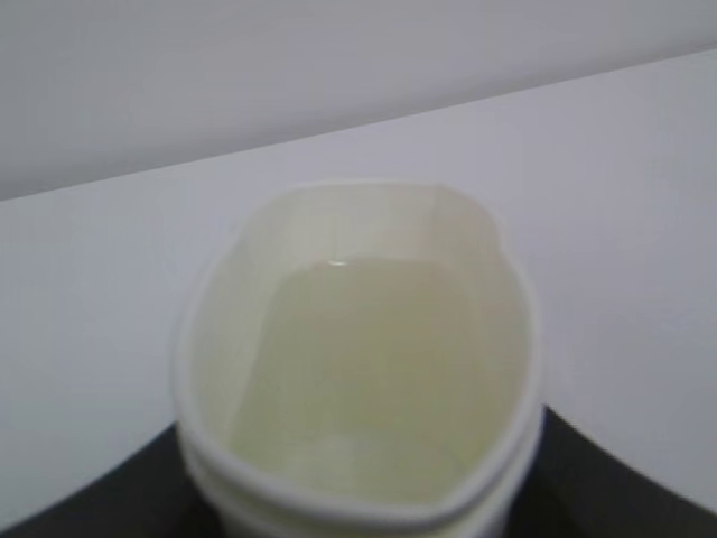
camera-to-surface at 579,418 distance: 178 mm.
dist the surface at 707,472 to the surface at 148,94: 302 mm.
the surface at 707,221 camera range: 279 mm.
more distant: the surface at 148,94 or the surface at 705,324: The surface at 148,94.
distant one of the surface at 707,472, the surface at 122,71: The surface at 122,71.
viewer distance to the surface at 694,307: 224 mm.
